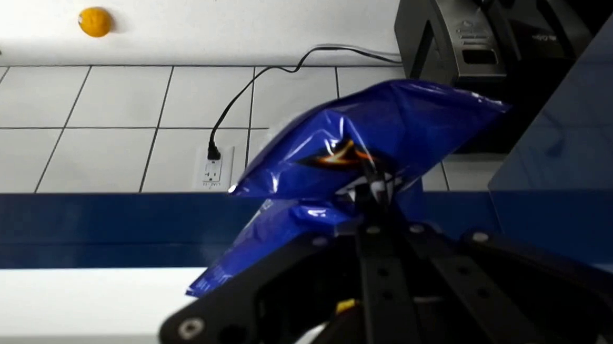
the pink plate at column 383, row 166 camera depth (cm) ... No pink plate in this image.
